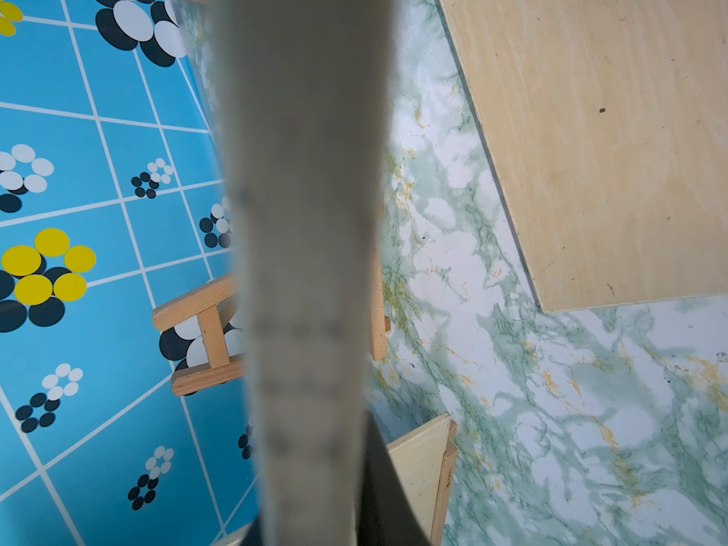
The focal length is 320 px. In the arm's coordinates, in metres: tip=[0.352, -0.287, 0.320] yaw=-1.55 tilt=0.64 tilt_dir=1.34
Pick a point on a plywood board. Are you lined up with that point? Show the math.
Plywood board: at (611, 73)
Going straight down, the gripper lands at: (497, 217)
Error right in the picture ≈ 0.066 m
Error up in the picture ≈ 0.120 m
Picture right, in the arm's axes = (cos(yaw), sin(yaw)) = (cos(-1.55), sin(-1.55)) = (0.021, -1.000)
Picture up, in the arm's axes = (-sin(yaw), cos(yaw)) = (1.000, 0.021)
Move = error right · picture right + error up · picture up = 0.066 · (0.021, -1.000) + 0.120 · (1.000, 0.021) = (0.121, -0.063) m
New position = tip + move = (0.352, -0.287) + (0.121, -0.063) = (0.473, -0.350) m
Distance to move = √(0.121² + (-0.063)²) = 0.136 m
Lined up (within 0.02 m)? 0.136 ≥ 0.02, so no
